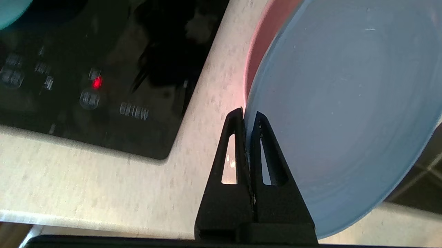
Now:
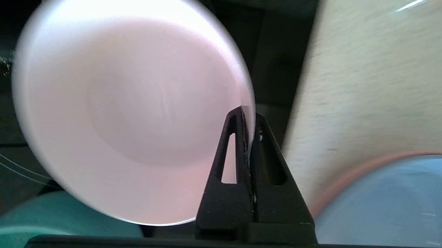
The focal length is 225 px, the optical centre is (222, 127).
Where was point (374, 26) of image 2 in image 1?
out of view
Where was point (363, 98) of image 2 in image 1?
out of view
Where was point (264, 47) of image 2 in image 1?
out of view
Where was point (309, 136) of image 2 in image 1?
out of view
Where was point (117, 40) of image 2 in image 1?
out of view
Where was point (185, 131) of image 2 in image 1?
out of view
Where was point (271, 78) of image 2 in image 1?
out of view
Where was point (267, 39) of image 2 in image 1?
out of view
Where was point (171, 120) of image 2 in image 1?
out of view
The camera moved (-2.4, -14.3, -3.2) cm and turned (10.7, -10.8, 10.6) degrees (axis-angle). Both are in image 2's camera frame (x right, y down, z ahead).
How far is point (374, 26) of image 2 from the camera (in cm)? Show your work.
Match in image 1: out of view, so can't triangulate
Depth: about 17.1 cm
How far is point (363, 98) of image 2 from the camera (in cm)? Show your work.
Match in image 1: out of view, so can't triangulate
Depth: about 18.3 cm
